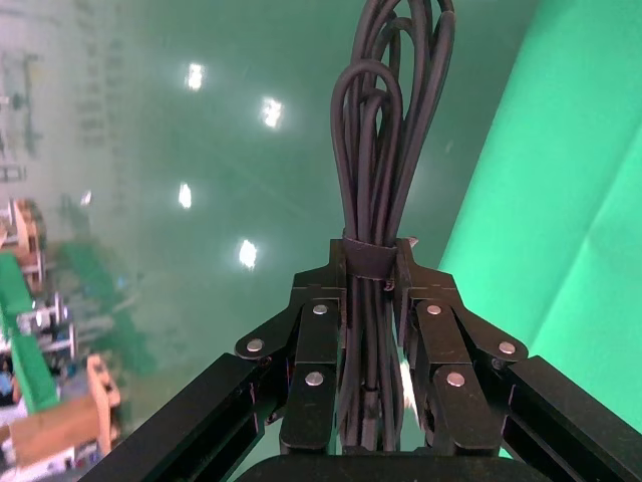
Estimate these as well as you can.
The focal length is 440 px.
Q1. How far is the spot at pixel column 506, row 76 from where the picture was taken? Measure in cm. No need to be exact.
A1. 37 cm

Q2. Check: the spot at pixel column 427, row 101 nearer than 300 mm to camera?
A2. yep

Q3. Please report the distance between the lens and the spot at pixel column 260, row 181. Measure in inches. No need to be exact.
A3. 26 in

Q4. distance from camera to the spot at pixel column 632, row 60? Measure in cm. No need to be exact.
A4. 30 cm

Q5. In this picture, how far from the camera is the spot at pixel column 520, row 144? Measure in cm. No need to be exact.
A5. 37 cm

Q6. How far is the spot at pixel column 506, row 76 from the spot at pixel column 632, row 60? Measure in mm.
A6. 95 mm

